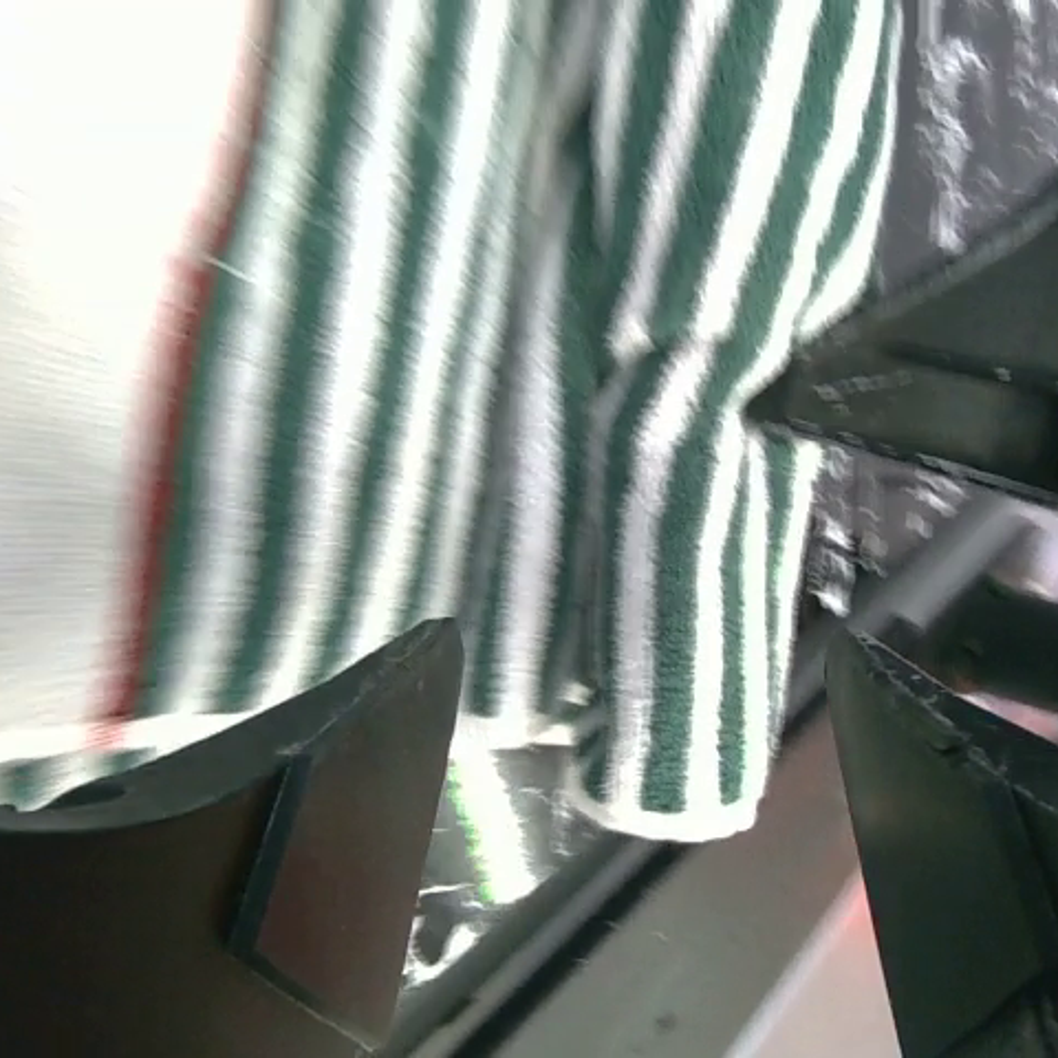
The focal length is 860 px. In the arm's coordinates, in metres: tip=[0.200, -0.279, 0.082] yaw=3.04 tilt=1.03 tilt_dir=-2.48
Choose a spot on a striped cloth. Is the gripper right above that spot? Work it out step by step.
Striped cloth: at (378, 364)
Spot straight below the gripper: (391, 571)
Gap right in the picture ≈ -0.002 m
Gap up in the picture ≈ 0.046 m
Picture right, in the arm's axes = (cos(yaw), sin(yaw)) = (cos(3.04), sin(3.04)) = (-0.995, 0.101)
Picture up, in the arm's axes = (-sin(yaw), cos(yaw)) = (-0.101, -0.995)
Move = gap right · picture right + gap up · picture up = -0.002 · (-0.995, 0.101) + 0.046 · (-0.101, -0.995) = (-0.003, -0.046) m
Target = tip + move = (0.200, -0.279) + (-0.003, -0.046) = (0.197, -0.325) m
Length of the move = √((-0.003)² + (-0.046)²) = 0.046 m
Lined up (within 0.02 m)? 0.046 ≥ 0.02, so no
